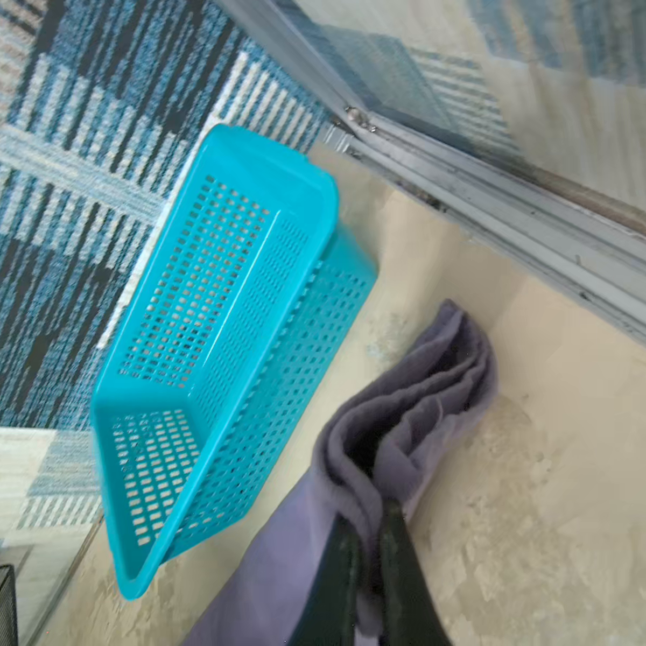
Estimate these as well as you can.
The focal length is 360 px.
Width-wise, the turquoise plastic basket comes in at 35.2 centimetres.
